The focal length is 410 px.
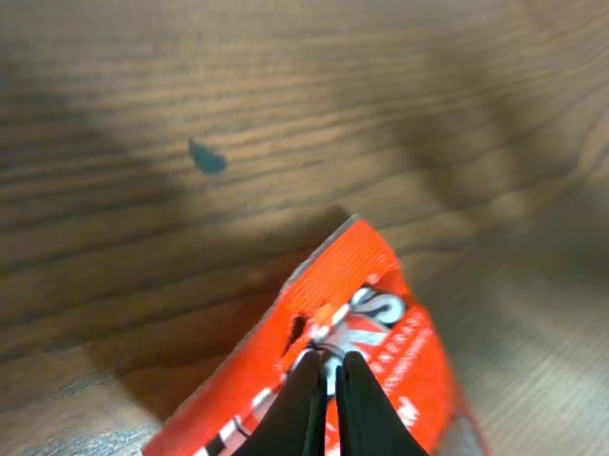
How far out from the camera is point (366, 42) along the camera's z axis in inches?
8.57

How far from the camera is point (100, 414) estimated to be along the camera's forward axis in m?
0.13

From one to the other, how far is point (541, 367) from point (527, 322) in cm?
2.8

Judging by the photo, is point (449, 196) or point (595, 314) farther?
point (595, 314)

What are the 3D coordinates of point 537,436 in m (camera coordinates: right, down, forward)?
(0.130, 0.117, 0.221)

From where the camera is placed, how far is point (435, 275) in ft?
0.69

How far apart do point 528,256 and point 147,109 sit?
0.742 ft

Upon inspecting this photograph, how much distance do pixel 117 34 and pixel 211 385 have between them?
131 mm

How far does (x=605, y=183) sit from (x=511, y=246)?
143 mm

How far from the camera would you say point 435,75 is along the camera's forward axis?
239 mm

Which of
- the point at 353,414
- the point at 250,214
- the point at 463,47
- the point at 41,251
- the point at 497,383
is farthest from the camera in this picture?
the point at 463,47

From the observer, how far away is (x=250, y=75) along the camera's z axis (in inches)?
7.11

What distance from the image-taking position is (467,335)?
0.694ft

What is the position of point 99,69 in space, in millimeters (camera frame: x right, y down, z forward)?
(-74, -57, 152)

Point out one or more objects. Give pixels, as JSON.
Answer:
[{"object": "bag", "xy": [363, 342]}]

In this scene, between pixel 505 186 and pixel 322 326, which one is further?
pixel 505 186

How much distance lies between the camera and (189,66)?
0.552 feet

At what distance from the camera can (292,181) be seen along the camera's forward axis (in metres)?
0.18
